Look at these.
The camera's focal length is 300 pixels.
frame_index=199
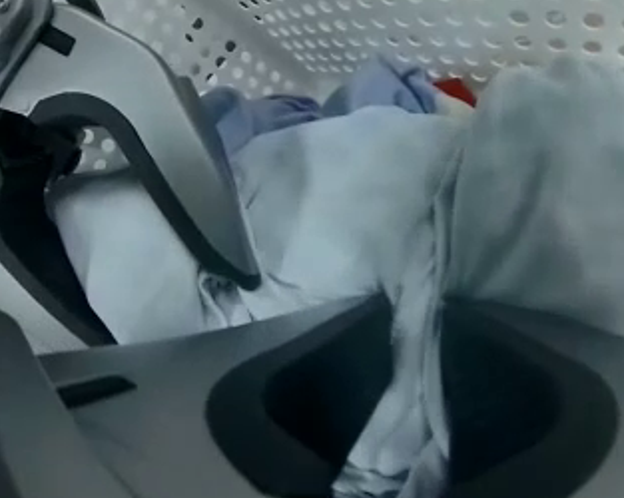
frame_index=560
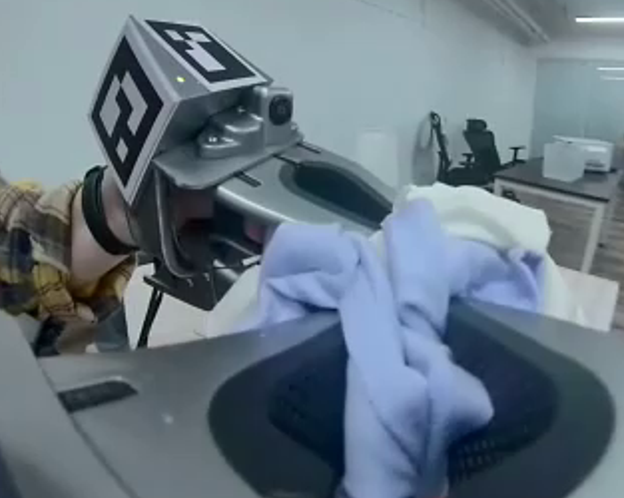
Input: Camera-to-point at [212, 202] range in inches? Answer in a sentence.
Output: The distance between the camera and the point at [212, 202] comes out to 5.5 inches.
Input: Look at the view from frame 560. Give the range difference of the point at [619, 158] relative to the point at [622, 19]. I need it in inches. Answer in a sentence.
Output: The point at [619, 158] is farther from the camera than the point at [622, 19] by 51.2 inches.
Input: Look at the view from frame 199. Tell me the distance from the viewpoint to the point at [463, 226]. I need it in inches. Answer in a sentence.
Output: The depth at the point at [463, 226] is 4.0 inches.
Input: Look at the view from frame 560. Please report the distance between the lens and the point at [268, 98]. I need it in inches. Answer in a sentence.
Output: The point at [268, 98] lies at roughly 6.0 inches from the camera.
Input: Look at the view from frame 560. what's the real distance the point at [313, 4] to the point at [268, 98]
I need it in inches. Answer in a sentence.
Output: From the point at [313, 4] to the point at [268, 98] it is 93.2 inches.
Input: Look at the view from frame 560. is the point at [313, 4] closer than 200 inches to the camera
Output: Yep.
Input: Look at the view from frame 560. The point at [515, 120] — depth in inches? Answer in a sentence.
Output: The point at [515, 120] sits 163.6 inches from the camera.
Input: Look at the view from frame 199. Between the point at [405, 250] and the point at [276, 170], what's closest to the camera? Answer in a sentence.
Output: Comparing the point at [405, 250] with the point at [276, 170], the nearer to the camera is the point at [405, 250].
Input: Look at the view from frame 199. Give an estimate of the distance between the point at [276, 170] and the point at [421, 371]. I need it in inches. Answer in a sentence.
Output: distance from the point at [276, 170] to the point at [421, 371] is roughly 3.9 inches
